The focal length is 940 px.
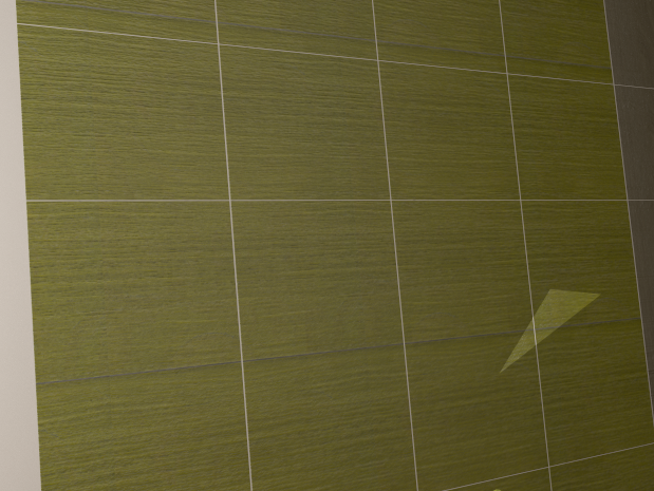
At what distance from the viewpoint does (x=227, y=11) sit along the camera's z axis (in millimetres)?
2471

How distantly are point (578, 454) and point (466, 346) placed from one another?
0.57 m

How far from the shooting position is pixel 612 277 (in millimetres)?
3188

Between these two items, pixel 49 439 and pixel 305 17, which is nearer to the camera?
pixel 49 439

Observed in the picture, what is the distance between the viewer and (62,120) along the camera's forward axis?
7.20ft

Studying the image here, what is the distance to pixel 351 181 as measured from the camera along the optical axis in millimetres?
2632

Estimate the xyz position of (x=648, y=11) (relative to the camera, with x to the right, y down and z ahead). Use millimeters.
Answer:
(1198, -874, 3467)

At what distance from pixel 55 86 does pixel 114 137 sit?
7.1 inches

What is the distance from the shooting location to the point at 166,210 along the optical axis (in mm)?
2313

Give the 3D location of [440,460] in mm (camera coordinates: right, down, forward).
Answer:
(323, 615, 2693)

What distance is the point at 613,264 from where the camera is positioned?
3.20m

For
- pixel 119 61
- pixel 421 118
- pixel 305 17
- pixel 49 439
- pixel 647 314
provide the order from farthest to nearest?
pixel 647 314
pixel 421 118
pixel 305 17
pixel 119 61
pixel 49 439

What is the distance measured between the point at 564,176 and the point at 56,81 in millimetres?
1706

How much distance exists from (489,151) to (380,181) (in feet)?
1.48

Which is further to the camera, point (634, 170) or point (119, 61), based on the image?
point (634, 170)

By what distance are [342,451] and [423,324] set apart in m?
0.44

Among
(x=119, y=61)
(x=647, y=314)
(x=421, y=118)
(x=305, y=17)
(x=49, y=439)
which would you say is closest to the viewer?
(x=49, y=439)

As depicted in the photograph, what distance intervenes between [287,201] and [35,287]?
0.71 metres

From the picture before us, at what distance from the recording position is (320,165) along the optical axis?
258 centimetres

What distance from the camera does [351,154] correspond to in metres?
2.64

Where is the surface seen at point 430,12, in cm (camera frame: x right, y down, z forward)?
(32, -72, 287)

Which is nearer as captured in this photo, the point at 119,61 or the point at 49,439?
the point at 49,439

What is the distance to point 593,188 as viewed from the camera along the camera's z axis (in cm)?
319
